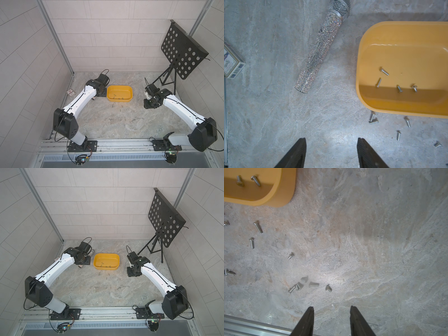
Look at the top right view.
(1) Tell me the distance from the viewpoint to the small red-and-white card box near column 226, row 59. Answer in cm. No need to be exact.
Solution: 25 cm
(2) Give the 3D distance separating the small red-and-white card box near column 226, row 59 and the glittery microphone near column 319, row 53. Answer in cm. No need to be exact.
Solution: 26 cm
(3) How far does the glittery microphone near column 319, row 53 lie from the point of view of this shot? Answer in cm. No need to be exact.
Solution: 22 cm
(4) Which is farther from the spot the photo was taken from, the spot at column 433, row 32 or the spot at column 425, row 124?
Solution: the spot at column 425, row 124
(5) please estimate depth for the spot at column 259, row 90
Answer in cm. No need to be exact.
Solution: 26 cm
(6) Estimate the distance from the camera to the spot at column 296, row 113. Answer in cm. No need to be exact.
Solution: 26 cm
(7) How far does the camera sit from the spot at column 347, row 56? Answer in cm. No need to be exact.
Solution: 25 cm
